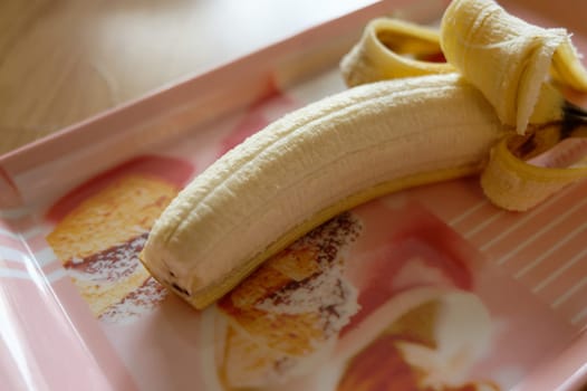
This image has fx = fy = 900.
Q: What depth does the camera see the curved banana body at <316, 174> at?
A: about 32.2cm
Q: Camera distance of pixel <300, 302>?
A: about 31.9cm
Q: Quick one: depth of pixel <99, 260>?
A: about 33.1cm
Q: Determine the distance from the curved banana body at <316, 174> to pixel <99, 260>.
A: about 8.6cm
Q: Let me know the depth of pixel <563, 274>.
A: about 32.6cm
Q: Estimate the true distance between pixel <332, 221> and pixel <563, 274>.
A: about 8.7cm
